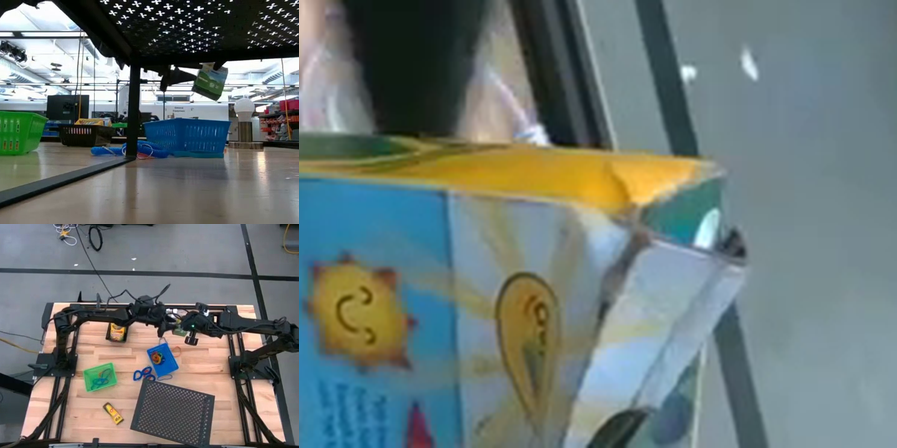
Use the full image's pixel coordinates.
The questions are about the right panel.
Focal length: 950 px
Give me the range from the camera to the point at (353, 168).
10.3 centimeters
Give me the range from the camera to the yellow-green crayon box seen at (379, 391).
10.4 centimeters
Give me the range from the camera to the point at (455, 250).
9.7 centimeters
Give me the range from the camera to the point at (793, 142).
195.6 centimeters
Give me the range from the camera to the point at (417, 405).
10.3 centimeters
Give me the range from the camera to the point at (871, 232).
207.0 centimeters
